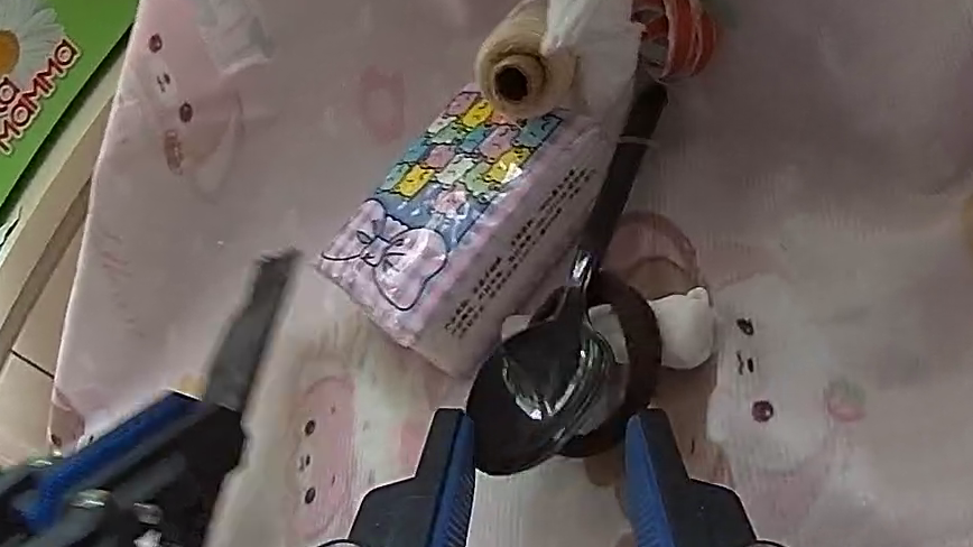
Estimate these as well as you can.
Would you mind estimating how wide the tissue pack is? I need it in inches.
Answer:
2.8
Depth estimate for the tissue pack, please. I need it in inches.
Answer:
6.7
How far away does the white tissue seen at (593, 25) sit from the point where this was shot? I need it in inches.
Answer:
6.3
